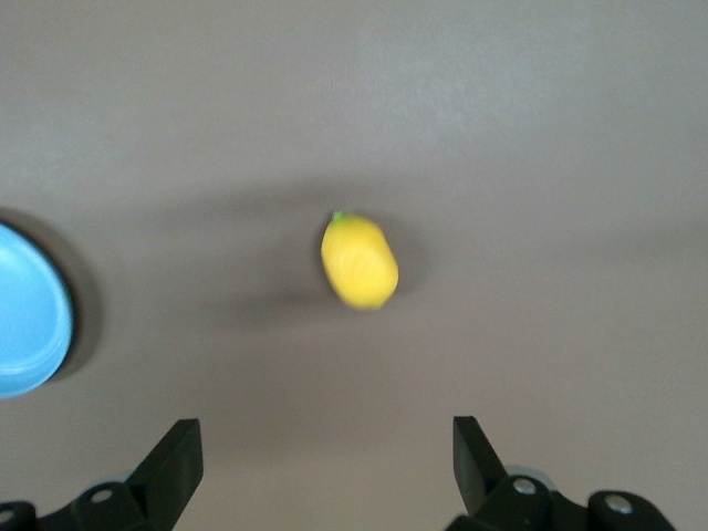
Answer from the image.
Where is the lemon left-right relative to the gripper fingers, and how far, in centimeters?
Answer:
1.6 cm right
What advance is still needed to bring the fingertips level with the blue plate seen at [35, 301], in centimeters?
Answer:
Approx. 26.7 cm
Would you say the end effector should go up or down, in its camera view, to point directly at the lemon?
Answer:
Up
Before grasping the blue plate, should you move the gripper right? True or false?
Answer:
False
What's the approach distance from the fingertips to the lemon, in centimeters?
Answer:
Approx. 20.7 cm
